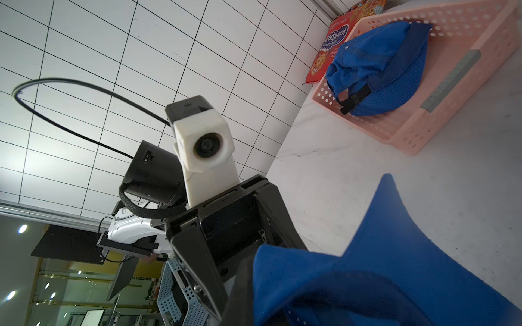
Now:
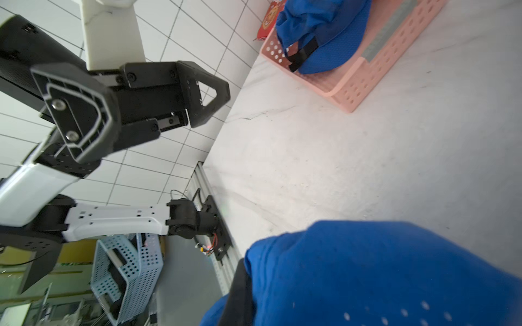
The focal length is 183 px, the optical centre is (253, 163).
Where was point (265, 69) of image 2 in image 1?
[315, 109]
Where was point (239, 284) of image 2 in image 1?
on the gripper
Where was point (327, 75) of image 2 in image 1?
[382, 117]
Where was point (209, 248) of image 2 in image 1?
hidden
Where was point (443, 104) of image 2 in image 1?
out of view
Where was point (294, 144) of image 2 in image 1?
[349, 183]
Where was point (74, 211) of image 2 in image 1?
[162, 237]
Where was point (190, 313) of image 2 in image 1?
out of view
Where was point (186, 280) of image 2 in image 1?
hidden
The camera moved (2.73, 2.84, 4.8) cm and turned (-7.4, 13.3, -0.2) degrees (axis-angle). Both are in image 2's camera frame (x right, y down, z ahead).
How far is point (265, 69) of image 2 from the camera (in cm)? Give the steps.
Match in image 1: (315, 109)
Lens distortion: small, but non-square pixels can throw off triangulation
Depth by eye ≈ 59.7 cm
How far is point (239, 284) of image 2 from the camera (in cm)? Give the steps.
Match in image 1: it moves with the camera, so can't triangulate
Depth by eye ≈ 7.3 cm
